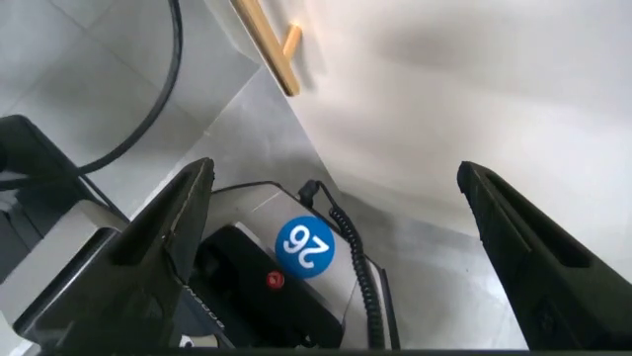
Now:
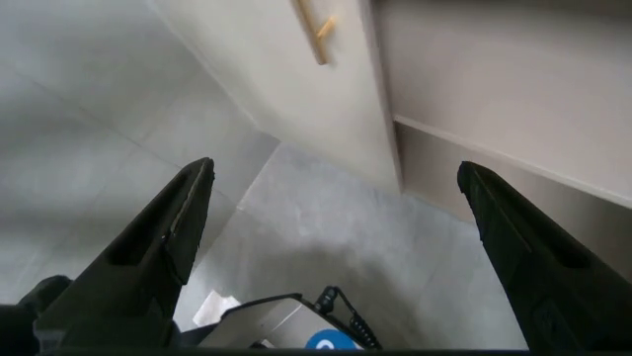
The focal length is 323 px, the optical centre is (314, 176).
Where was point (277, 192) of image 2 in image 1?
[249, 121]
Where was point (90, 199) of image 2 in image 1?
[26, 84]
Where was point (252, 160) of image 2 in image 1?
[225, 82]
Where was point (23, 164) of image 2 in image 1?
out of view
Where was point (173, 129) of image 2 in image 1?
[131, 22]
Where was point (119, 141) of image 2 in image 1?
[63, 22]
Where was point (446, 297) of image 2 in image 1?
[403, 244]
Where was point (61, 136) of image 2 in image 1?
out of view
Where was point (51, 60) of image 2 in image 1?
out of view
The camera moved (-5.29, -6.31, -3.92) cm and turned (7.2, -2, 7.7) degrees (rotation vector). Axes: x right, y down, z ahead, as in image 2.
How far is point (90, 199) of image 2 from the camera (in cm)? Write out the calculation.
In image 1: (26, 84)
Lens distortion: small
Without the rotation = (26, 84) rotated by (-7.2, 2, -7.7) degrees = (44, 165)
Parallax in x = 44 − 90 = -46 px
Pixels from centre = 44 − 314 = -270 px
Depth = (focal length × move right − pixels from centre × move ahead) / parallax = (323 × (-5.29) − (-270) × (-3.92)) / (-46) = (-1708.67 − 1058.4) / (-46) = -2767.07 / (-46) = 60.2 cm
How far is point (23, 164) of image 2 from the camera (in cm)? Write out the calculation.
In image 1: out of view, so can't triangulate
Depth by eye ≈ 49.5 cm
